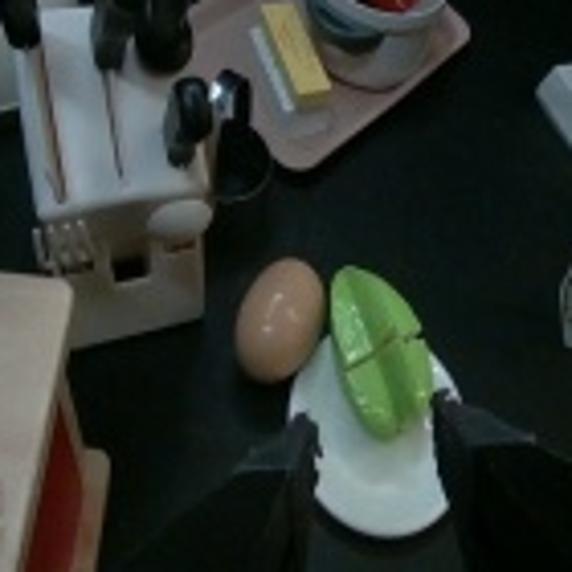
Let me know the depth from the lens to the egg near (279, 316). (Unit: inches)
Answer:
13.2 in
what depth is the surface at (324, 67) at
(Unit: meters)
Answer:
0.485 m
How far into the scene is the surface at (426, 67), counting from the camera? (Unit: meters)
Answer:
0.498 m
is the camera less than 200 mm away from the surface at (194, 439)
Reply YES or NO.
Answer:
NO
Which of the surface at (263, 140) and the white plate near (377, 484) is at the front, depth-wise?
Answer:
the white plate near (377, 484)
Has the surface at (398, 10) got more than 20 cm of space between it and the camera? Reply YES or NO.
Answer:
YES
